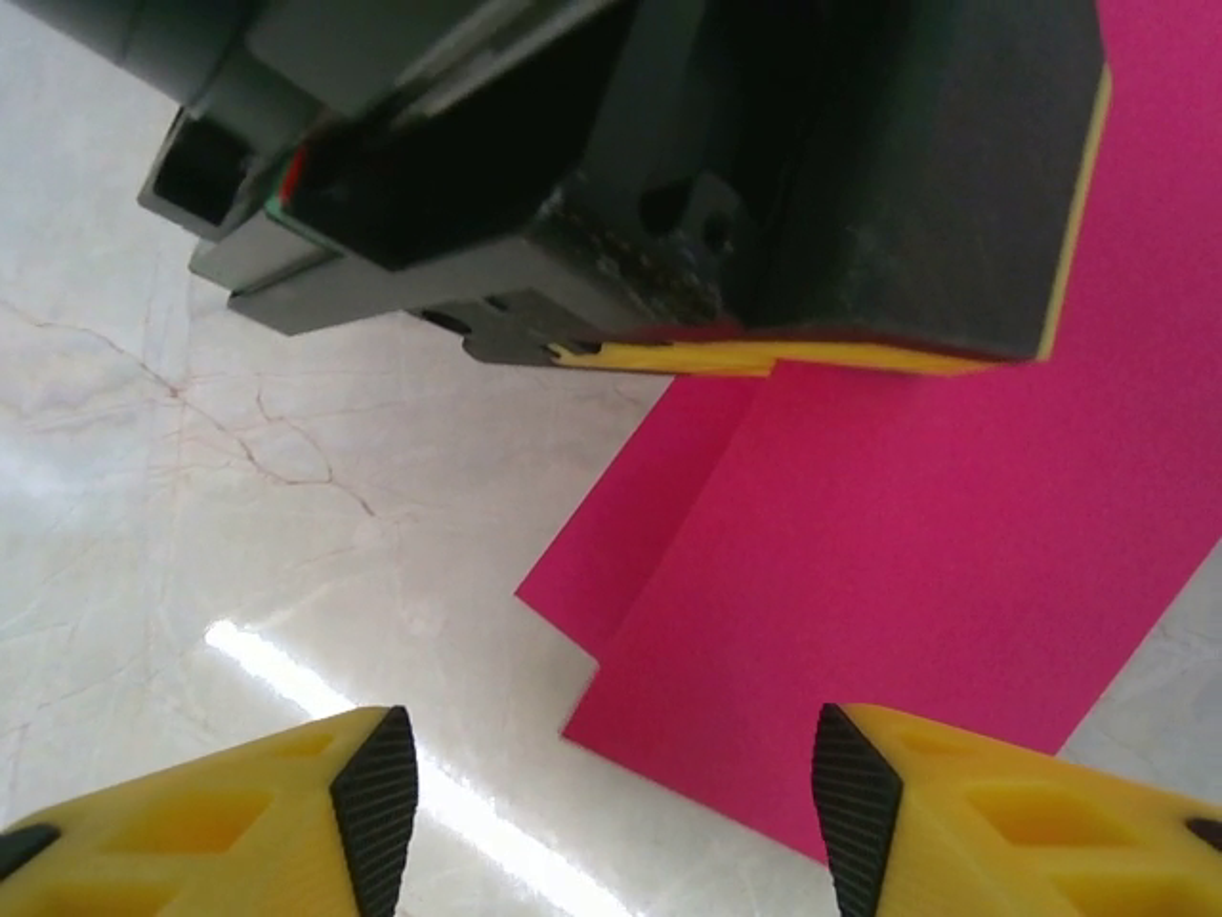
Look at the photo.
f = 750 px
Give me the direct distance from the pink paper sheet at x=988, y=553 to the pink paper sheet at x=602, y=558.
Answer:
2.8 in
